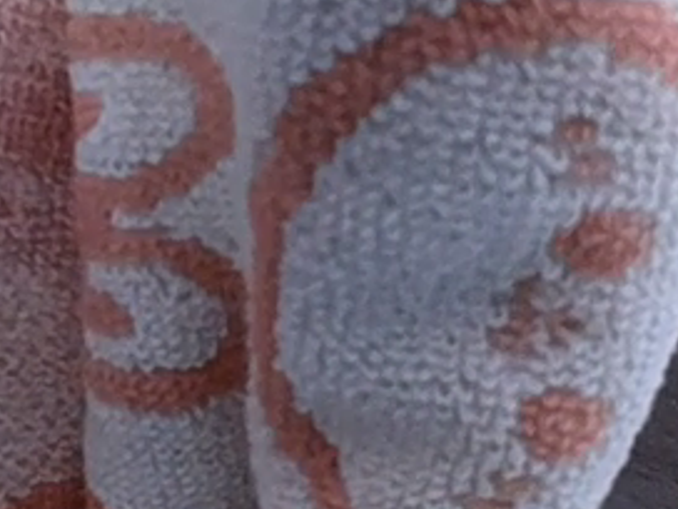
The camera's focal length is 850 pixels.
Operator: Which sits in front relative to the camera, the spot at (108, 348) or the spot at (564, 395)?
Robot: spot at (564, 395)
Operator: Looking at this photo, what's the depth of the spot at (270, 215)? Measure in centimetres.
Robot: 6.1
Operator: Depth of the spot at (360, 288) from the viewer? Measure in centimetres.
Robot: 5.9
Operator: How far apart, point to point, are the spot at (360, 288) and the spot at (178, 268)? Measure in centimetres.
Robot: 2.2
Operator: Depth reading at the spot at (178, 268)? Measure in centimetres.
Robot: 7.5
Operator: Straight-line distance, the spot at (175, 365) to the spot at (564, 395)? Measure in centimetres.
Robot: 3.6
